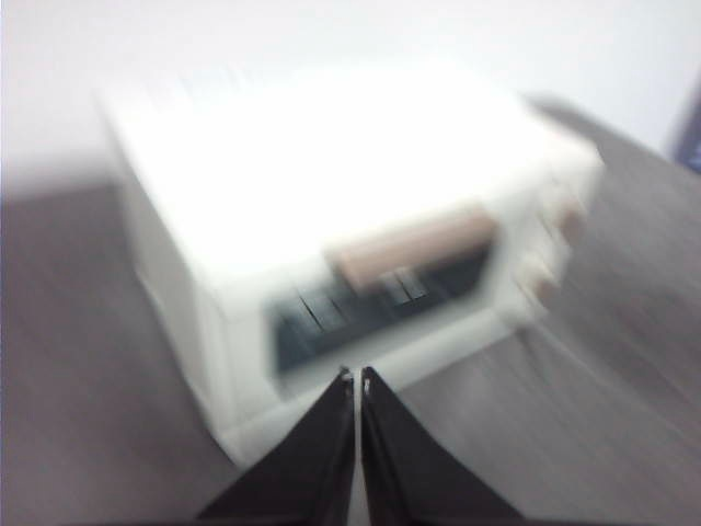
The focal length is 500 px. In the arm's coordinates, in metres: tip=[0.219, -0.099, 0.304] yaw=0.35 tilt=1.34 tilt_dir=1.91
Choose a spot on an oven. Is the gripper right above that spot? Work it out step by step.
Oven: at (351, 241)
Where the gripper would land: below the picture
Offset right in the picture ≈ -0.002 m
Offset up in the picture ≈ 0.179 m
Picture right, in the arm's axes = (cos(yaw), sin(yaw)) = (cos(0.35), sin(0.35)) = (0.939, 0.343)
Picture up, in the arm's axes = (-sin(yaw), cos(yaw)) = (-0.343, 0.939)
Move = offset right × picture right + offset up × picture up = -0.002 × (0.939, 0.343) + 0.179 × (-0.343, 0.939) = (-0.063, 0.167) m
New position = tip + move = (0.219, -0.099) + (-0.063, 0.167) = (0.156, 0.068) m
Distance to move = √((-0.063)² + 0.167²) = 0.178 m
Lined up (within 0.02 m)? 0.178 ≥ 0.02, so no
